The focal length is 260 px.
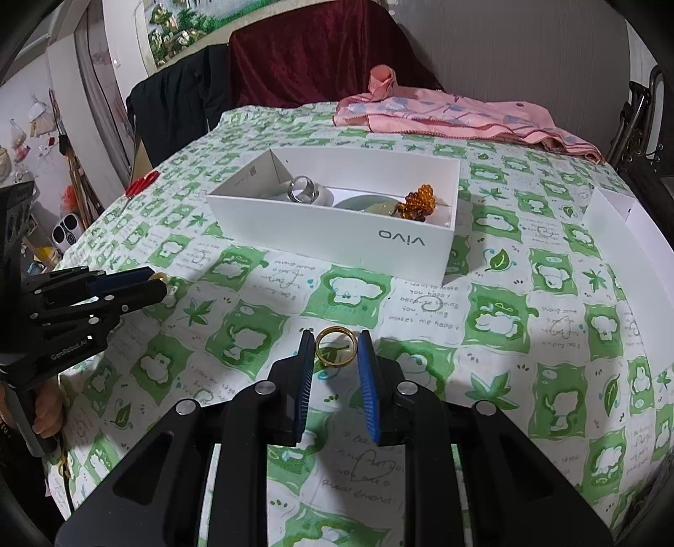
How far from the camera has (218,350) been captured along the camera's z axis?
5.54 inches

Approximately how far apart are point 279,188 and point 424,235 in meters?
0.17

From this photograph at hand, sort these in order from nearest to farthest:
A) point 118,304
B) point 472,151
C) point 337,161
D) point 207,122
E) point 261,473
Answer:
point 261,473, point 118,304, point 337,161, point 472,151, point 207,122

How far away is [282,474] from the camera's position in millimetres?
91

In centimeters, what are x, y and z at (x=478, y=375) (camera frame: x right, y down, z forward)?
(7.3, 5.0, 11.0)

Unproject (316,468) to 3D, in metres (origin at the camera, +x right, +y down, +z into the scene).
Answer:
(-0.008, 0.087, 0.093)

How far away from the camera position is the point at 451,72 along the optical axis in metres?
0.50

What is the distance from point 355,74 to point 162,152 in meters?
0.81

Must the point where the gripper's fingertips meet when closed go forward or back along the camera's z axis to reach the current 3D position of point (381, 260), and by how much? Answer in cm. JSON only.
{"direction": "forward", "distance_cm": 2.7}

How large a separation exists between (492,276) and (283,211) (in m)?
0.14

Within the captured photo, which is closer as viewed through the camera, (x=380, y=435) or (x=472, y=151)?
(x=380, y=435)

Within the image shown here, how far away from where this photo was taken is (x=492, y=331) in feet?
0.41

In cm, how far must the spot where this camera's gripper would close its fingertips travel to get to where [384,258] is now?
6.1

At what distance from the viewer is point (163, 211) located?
281 millimetres

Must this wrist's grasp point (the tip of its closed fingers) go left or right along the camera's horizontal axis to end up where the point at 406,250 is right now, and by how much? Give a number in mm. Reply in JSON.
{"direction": "right", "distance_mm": 39}

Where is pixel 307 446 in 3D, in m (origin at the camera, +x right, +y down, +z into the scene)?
(-0.013, 0.079, 0.101)

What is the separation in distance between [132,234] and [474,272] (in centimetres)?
37.9

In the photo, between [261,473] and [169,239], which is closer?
[261,473]

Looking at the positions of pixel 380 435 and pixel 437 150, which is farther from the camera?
pixel 437 150

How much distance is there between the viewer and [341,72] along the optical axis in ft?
1.48

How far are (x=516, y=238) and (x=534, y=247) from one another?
0.02 metres

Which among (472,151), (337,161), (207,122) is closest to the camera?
(337,161)

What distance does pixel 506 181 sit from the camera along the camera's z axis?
0.22 metres

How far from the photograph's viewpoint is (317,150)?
0.719ft

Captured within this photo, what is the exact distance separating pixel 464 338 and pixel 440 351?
0.65 inches

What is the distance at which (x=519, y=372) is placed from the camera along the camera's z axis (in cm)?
10.5

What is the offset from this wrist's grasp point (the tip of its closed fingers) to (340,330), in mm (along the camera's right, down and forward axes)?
(2, -7, 7)
